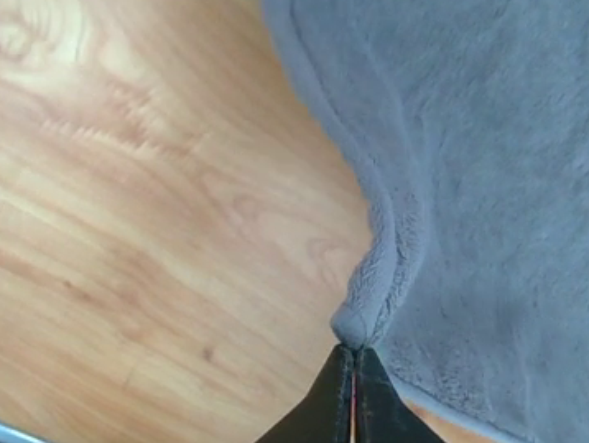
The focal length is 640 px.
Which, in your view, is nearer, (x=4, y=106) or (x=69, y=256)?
(x=4, y=106)

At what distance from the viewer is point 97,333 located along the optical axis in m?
0.323

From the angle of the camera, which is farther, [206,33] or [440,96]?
[440,96]

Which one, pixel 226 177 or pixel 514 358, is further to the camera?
pixel 514 358

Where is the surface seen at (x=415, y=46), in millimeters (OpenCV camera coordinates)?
(55, -78, 291)

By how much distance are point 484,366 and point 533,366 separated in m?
0.033

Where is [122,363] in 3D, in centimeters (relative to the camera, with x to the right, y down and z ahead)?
(-8.7, 7.2, 33.1)

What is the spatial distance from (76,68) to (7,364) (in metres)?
0.149

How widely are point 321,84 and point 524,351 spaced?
0.199 meters

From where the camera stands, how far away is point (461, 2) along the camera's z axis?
28.5 centimetres

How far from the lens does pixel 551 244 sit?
33.7cm

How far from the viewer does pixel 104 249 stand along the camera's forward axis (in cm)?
30.7

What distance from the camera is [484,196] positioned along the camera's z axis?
0.322m

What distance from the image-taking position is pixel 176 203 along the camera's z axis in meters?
0.304

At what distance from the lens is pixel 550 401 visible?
381 mm

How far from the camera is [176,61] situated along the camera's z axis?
28.1cm

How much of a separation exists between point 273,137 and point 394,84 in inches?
2.36

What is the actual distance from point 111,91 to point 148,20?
0.033m

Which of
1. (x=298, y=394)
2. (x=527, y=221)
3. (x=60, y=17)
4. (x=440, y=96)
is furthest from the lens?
(x=298, y=394)

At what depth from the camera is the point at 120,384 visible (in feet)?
1.102

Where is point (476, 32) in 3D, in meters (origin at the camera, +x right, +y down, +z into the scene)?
(0.083, -0.086, 0.290)

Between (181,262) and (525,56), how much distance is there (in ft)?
0.623

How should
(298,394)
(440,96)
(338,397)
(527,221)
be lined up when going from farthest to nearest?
(298,394)
(527,221)
(440,96)
(338,397)
